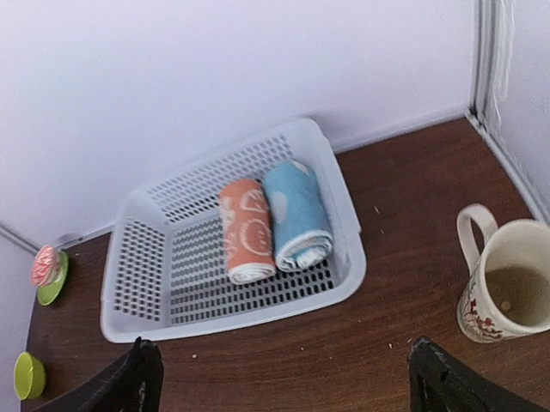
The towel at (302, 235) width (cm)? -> 7 cm
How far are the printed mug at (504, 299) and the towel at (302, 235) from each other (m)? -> 0.26 m
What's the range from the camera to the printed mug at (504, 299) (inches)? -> 10 in
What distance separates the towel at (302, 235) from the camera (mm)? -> 336 mm
